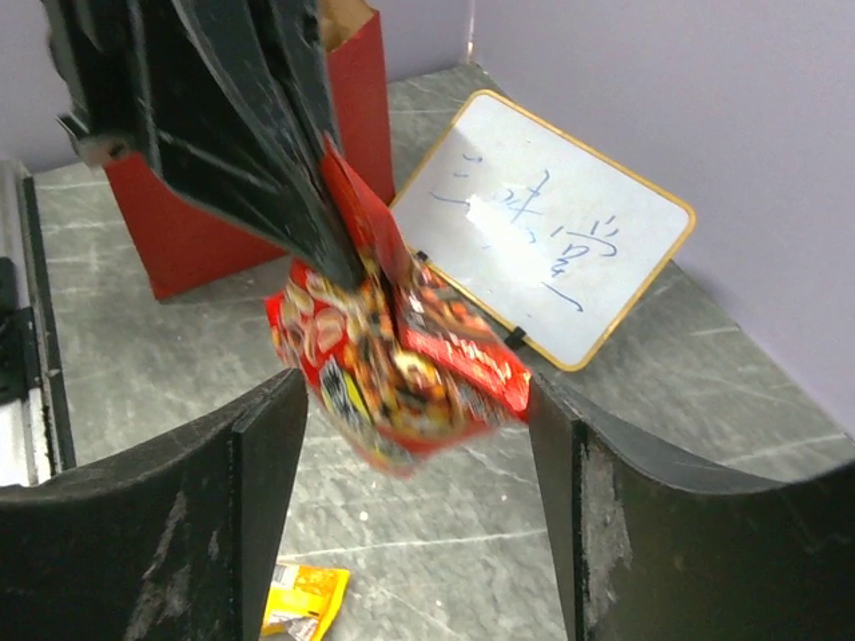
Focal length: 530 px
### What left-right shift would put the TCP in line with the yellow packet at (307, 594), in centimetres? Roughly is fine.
Something like 10 cm left.

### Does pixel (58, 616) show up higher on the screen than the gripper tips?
No.

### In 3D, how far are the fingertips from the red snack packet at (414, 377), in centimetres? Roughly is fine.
About 1 cm.

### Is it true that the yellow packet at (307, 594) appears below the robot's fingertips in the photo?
Yes.

